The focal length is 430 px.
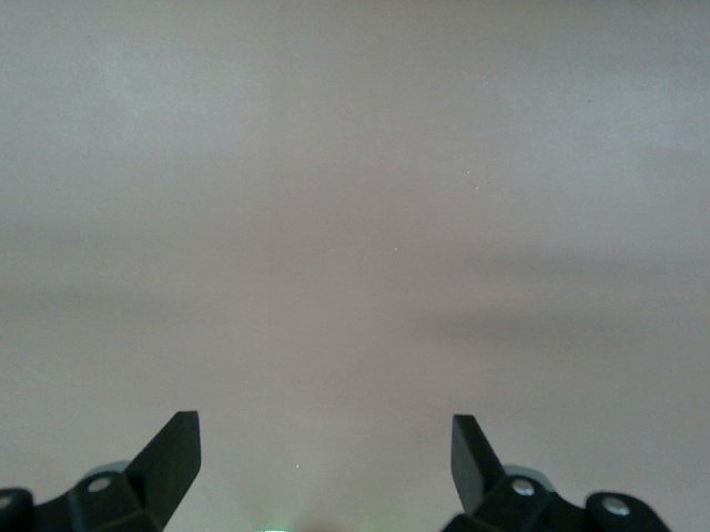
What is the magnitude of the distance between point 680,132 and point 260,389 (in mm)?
639

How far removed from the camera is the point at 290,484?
64.8cm

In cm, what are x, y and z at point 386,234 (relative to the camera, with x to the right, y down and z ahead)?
(3.7, -4.3, 55.4)

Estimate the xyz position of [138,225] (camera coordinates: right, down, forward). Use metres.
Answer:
(-0.285, -0.055, 0.554)

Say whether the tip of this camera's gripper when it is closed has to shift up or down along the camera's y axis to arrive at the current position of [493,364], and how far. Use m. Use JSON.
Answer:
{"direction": "down", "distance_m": 0.074}

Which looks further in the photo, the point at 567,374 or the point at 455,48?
the point at 567,374

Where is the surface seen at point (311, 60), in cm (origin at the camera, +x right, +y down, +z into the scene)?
(-5.5, -24.6, 50.5)

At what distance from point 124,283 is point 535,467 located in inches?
25.29

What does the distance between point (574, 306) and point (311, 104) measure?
431mm

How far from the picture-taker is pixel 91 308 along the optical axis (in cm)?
58.2

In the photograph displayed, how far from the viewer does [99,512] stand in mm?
96

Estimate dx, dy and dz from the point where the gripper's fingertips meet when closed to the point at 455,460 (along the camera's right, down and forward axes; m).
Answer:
(0.043, 0.004, -0.022)

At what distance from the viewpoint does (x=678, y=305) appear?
22.50 inches

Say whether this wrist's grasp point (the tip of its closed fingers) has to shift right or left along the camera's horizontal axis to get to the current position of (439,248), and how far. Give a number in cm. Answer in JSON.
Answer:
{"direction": "right", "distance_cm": 11.7}

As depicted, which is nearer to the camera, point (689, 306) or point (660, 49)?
point (660, 49)

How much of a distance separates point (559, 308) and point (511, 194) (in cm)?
17.0

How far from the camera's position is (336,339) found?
590mm

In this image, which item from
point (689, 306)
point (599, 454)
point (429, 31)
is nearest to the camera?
point (429, 31)

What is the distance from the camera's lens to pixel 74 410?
0.620 metres

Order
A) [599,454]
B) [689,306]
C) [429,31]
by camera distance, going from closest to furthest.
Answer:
[429,31] → [689,306] → [599,454]

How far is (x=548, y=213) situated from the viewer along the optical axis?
545mm

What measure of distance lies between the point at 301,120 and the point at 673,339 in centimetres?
57.8

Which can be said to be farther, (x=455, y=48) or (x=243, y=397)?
(x=243, y=397)

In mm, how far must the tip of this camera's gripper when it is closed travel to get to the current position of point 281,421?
496

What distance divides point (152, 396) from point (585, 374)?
615mm

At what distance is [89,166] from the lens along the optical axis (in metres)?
0.536

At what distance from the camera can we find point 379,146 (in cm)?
52.9
